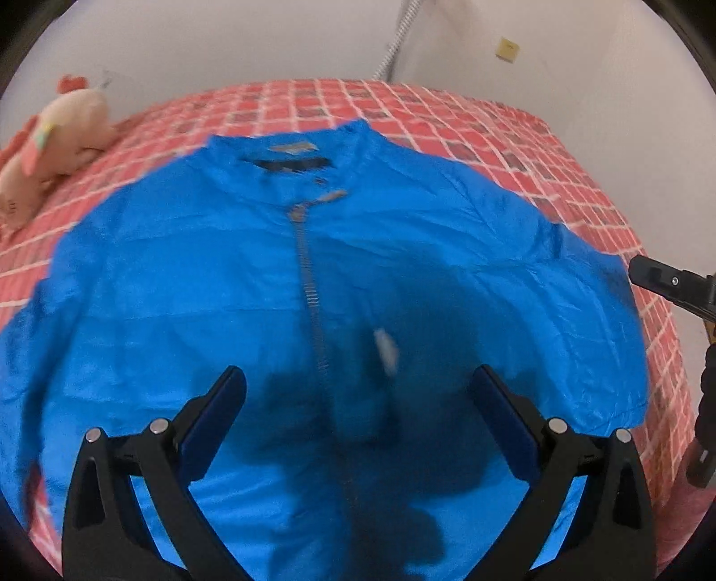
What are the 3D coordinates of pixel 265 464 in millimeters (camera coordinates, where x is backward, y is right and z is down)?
(-105, -44, 80)

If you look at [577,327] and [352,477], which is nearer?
[352,477]

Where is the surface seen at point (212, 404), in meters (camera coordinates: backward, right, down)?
(-0.077, -0.049, 0.037)

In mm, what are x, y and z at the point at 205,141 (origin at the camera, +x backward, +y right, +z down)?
(-248, -179, -179)

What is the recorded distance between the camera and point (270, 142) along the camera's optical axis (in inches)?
9.01

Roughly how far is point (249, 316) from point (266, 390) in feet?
0.14

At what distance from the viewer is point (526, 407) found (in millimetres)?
73

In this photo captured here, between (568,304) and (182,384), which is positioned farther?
(568,304)

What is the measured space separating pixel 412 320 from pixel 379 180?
12.3 cm

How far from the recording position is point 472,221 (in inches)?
8.36

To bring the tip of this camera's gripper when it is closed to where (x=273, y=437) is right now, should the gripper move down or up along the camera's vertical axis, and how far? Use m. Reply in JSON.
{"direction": "down", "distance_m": 0.034}

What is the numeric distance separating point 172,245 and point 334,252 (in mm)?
114

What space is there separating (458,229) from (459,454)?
16.2cm

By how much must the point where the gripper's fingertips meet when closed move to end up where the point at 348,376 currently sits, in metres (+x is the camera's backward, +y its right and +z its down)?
(-0.005, -0.005, 0.007)

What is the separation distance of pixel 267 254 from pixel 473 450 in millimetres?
168

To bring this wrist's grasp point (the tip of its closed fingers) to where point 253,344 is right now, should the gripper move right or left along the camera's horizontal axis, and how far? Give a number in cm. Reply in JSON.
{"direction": "left", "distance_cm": 5.5}

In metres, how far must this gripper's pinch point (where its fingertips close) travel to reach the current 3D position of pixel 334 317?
0.03

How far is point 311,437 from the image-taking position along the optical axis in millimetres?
117

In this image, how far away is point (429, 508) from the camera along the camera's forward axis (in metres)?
0.10

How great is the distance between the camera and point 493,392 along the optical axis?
8.7 cm

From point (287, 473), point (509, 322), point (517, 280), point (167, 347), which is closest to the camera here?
point (287, 473)

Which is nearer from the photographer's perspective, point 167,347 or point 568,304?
point 167,347

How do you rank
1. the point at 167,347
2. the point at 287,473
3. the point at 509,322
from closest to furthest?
the point at 287,473 → the point at 167,347 → the point at 509,322

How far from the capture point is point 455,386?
0.14m

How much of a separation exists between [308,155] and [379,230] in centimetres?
10.3

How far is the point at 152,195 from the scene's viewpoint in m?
0.16

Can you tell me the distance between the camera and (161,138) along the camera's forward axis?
0.845ft
